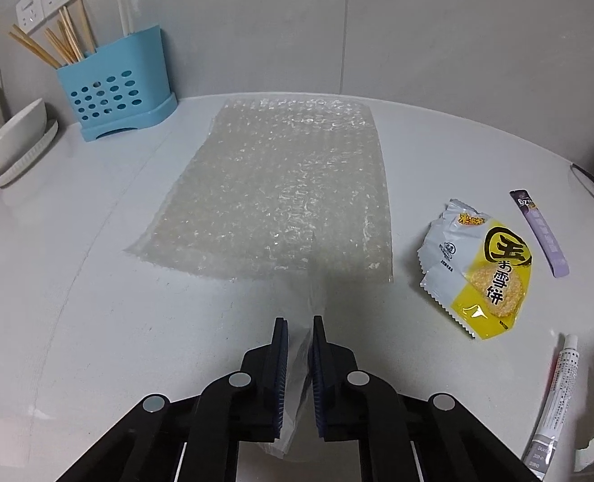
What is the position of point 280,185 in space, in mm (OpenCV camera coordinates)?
(-13, -44, 218)

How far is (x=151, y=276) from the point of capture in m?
0.169

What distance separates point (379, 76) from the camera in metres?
0.303

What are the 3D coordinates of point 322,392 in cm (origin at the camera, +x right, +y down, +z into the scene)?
(0.8, 4.5, 7.4)

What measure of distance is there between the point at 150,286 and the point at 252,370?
115mm

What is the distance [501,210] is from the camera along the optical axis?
0.207 metres

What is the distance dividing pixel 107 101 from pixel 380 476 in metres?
0.422

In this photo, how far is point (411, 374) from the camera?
128 mm

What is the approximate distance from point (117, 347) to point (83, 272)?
79 millimetres

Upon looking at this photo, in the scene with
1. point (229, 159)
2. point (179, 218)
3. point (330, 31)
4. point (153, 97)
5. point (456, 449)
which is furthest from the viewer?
point (153, 97)

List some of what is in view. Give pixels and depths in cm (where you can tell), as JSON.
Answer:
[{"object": "purple sachet", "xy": [540, 236]}, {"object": "blue chopstick holder", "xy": [115, 87], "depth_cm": 25.5}, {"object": "thin clear plastic bag", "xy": [294, 394]}, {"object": "white tube", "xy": [552, 398]}, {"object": "bubble wrap sheet", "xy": [281, 182], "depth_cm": 21.9}]

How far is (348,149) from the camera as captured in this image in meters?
0.250

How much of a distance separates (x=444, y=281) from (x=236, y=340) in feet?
0.399

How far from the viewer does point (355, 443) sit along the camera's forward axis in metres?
0.107

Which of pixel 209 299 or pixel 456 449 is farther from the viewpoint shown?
pixel 209 299

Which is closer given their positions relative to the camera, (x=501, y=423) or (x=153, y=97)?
(x=501, y=423)

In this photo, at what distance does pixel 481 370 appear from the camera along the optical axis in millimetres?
125

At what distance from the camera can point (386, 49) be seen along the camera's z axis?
271 mm
